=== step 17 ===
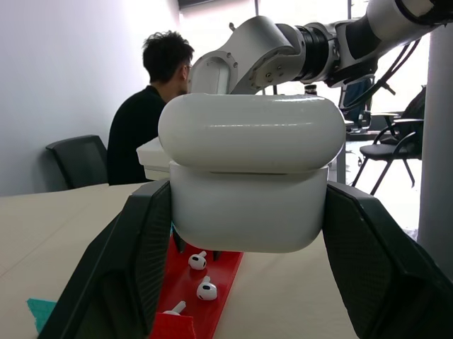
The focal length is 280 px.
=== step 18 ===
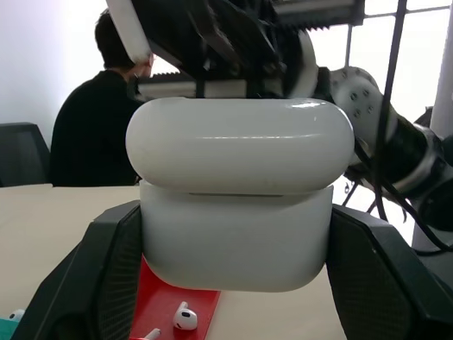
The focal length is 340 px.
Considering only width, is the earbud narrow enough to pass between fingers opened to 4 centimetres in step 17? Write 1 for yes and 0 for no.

1

